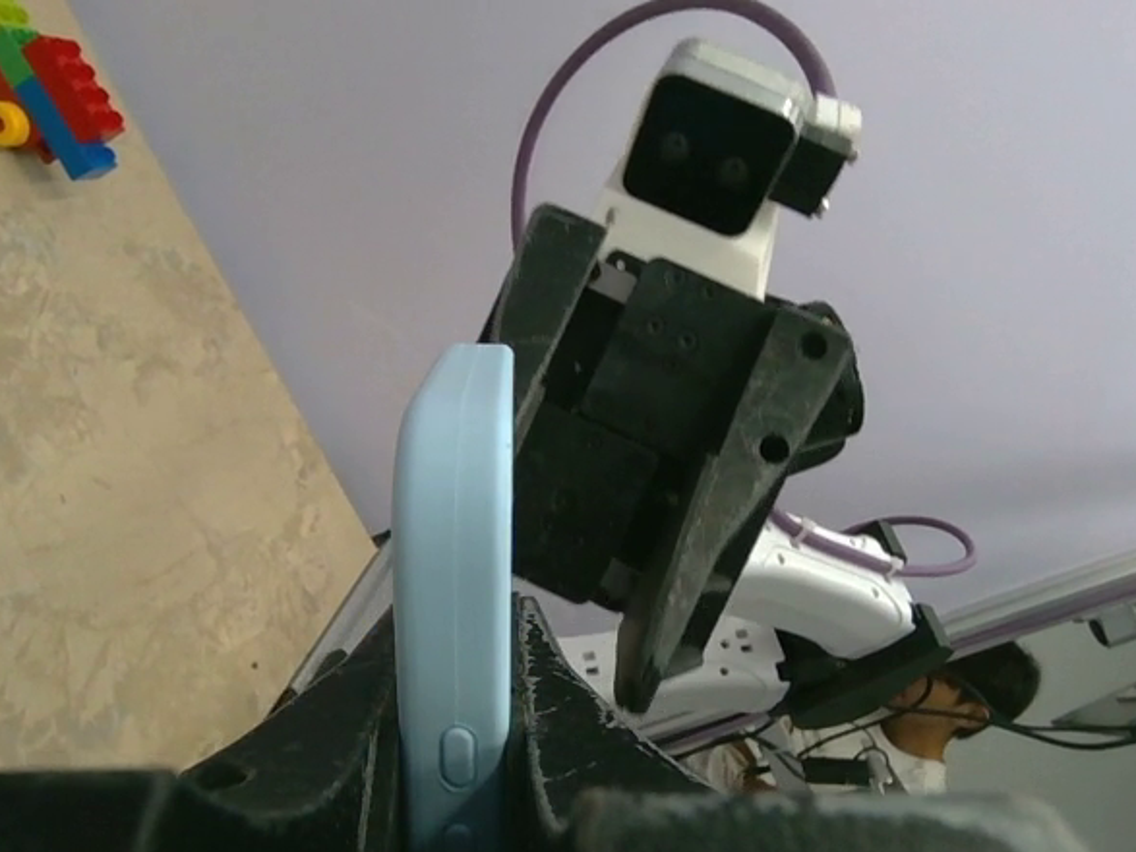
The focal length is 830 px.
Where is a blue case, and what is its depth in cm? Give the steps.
Pixel: (451, 469)
Edges: (396, 636), (512, 637)
Apparent span = √((512 − 396)² + (637 − 636)²) = 116 px
Actual span ≈ 1.2 cm
Depth = focal length × actual span ÷ apparent span = 830 × 1.2 ÷ 116 = 8.6 cm
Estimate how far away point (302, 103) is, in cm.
71.2
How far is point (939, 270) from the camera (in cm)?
69.7
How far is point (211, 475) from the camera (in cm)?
61.7
